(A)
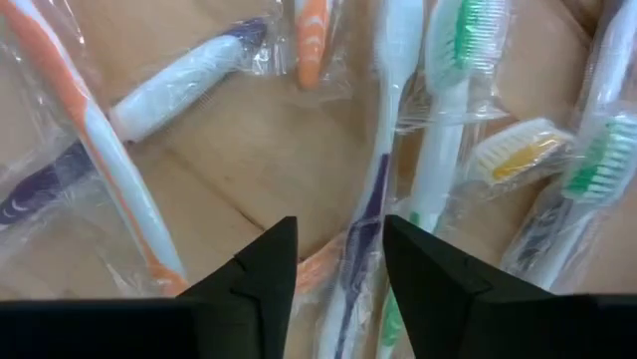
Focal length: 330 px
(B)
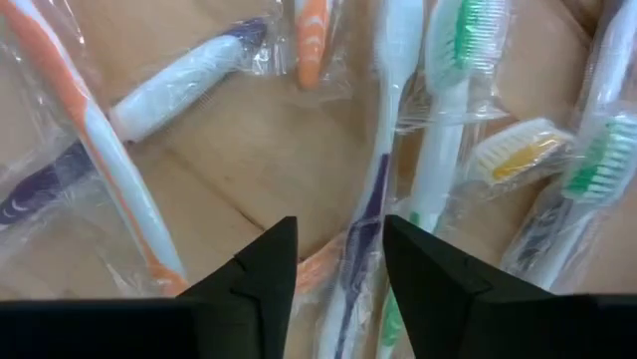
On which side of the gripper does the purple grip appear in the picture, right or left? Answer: Left.
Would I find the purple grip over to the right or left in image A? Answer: Left.
